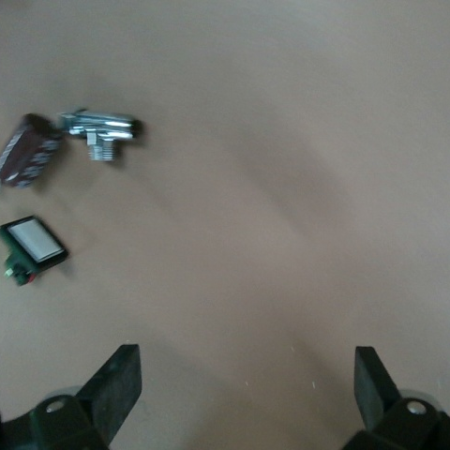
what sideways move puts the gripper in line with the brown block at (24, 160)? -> Left: 7.4 inches
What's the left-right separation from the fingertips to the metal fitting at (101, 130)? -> Left: 4.6 inches
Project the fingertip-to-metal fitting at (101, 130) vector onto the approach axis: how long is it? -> About 4.8 inches
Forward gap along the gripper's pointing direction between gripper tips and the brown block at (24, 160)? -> About 5.4 inches
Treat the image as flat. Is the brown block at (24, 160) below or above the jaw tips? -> Above
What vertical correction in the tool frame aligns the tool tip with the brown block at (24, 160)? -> Up: 4.2 inches
